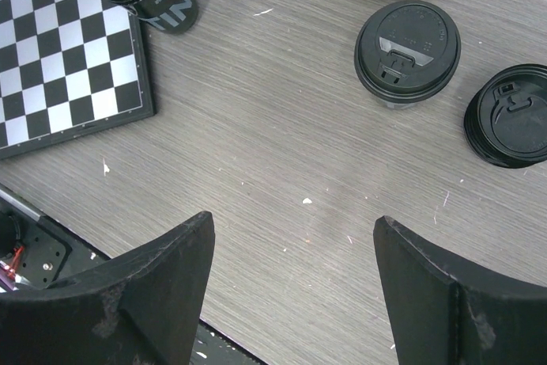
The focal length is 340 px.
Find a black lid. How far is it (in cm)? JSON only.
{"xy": [408, 44], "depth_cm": 28.7}
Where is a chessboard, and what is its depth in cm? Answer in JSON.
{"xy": [61, 87], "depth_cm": 45.5}
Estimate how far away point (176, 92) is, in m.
0.443
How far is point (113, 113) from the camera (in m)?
0.437
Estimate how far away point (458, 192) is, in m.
0.367
